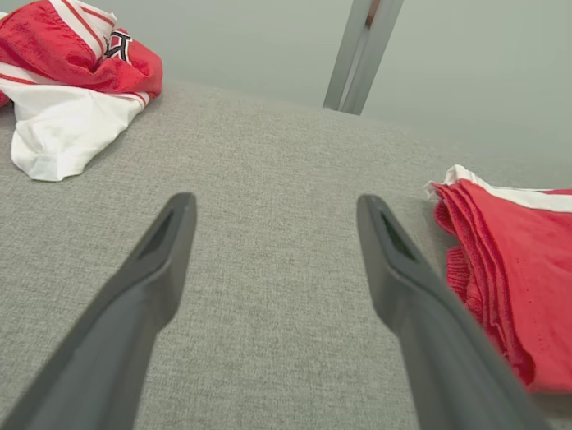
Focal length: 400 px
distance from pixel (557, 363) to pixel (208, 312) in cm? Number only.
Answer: 16.7
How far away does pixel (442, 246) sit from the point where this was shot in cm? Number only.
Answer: 29.0
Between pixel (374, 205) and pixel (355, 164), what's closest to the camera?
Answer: pixel (374, 205)
